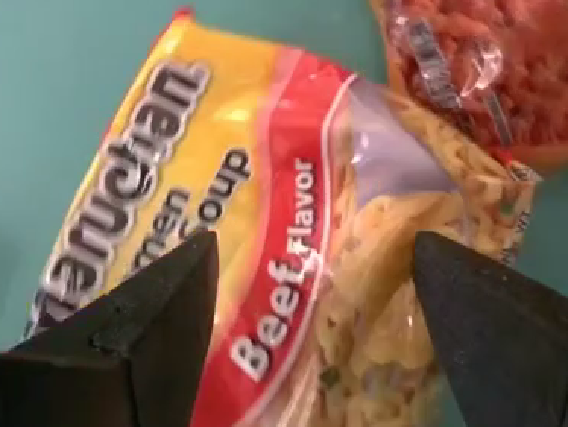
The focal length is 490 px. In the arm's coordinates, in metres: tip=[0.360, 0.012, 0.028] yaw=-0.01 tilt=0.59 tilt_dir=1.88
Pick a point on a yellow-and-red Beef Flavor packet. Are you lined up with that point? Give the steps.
Yellow-and-red Beef Flavor packet: pixel (237, 193)
Where the gripper would land: (318, 253)
Gap right in the image ≈ -0.014 m
Gap up in the image ≈ 0.012 m
Image right, in the arm's axes = (cos(yaw), sin(yaw)) = (cos(-0.01), sin(-0.01)) = (1.000, -0.010)
Image up, in the arm's axes = (-sin(yaw), cos(yaw)) = (0.010, 1.000)
Move = gap right × image right + gap up × image up = -0.014 × (1.000, -0.010) + 0.012 × (0.010, 1.000) = (-0.014, 0.012) m
New position = tip + move = (0.360, 0.012) + (-0.014, 0.012) = (0.346, 0.024) m
Distance to move = √((-0.014)² + 0.012²) = 0.018 m
Lined up (within 0.02 m)? 0.018 < 0.02, so yes
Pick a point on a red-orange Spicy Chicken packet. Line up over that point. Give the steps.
Red-orange Spicy Chicken packet: pixel (542, 26)
Where the gripper would land: (318, 253)
Gap right in the image ≈ 0.048 m
Gap up in the image ≈ 0.044 m
Image right, in the arm's axes = (cos(yaw), sin(yaw)) = (cos(-0.01), sin(-0.01)) = (1.000, -0.010)
Image up, in the arm's axes = (-sin(yaw), cos(yaw)) = (0.010, 1.000)
Move = gap right × image right + gap up × image up = 0.048 × (1.000, -0.010) + 0.044 × (0.010, 1.000) = (0.048, 0.044) m
New position = tip + move = (0.360, 0.012) + (0.048, 0.044) = (0.408, 0.056) m
Distance to move = √(0.048² + 0.044²) = 0.065 m
Lined up to begin with (within 0.02 m)? 0.065 ≥ 0.02, so no
